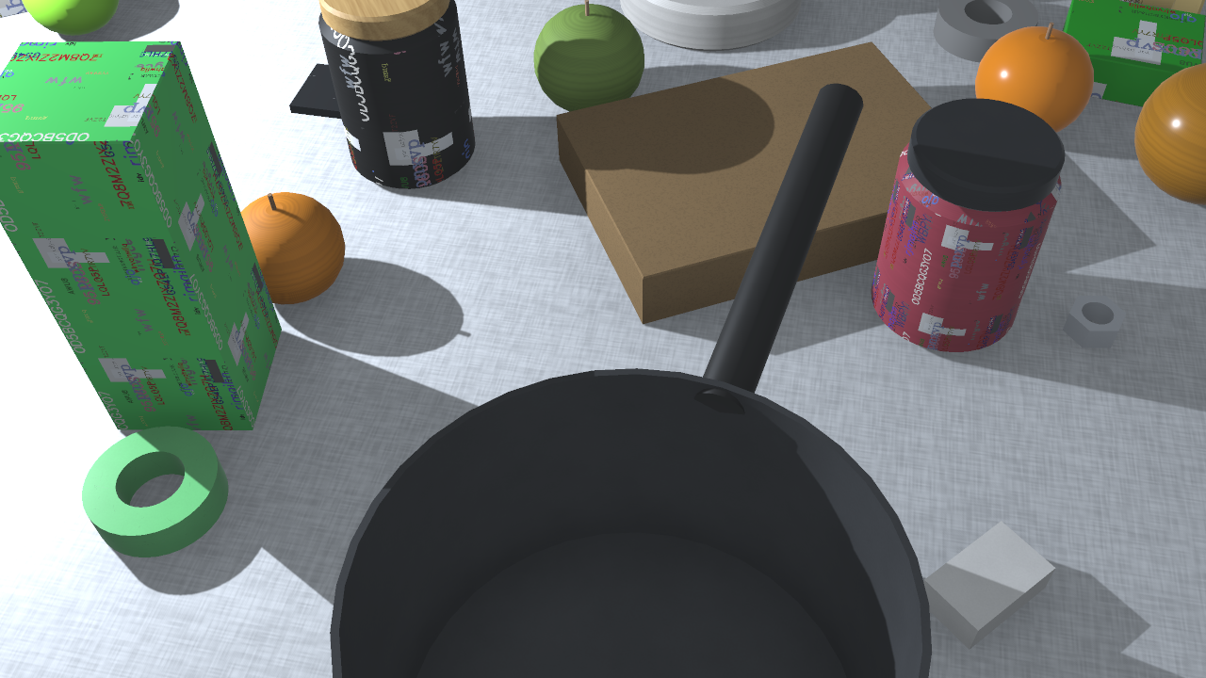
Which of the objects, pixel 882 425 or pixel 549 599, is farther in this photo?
pixel 882 425

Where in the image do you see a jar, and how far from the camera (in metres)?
[966, 223], 0.529 metres

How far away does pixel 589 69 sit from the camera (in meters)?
0.698

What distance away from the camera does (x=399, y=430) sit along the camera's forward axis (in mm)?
576

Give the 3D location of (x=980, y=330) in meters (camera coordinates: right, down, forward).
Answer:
(0.194, -0.005, 0.582)

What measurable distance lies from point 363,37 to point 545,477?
0.281 meters

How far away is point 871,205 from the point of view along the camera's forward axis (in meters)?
0.625

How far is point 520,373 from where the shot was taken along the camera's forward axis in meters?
0.599

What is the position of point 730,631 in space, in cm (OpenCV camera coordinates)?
(5.6, 12.7, 49.3)

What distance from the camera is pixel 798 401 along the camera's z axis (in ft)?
1.908

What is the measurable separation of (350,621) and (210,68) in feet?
1.728

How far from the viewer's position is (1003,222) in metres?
0.527

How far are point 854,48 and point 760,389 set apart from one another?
0.869 feet

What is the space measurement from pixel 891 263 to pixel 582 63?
237 millimetres

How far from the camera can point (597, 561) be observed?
51.8 centimetres

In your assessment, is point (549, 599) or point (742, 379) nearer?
point (742, 379)

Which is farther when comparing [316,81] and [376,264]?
[316,81]

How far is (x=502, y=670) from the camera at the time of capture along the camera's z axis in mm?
483
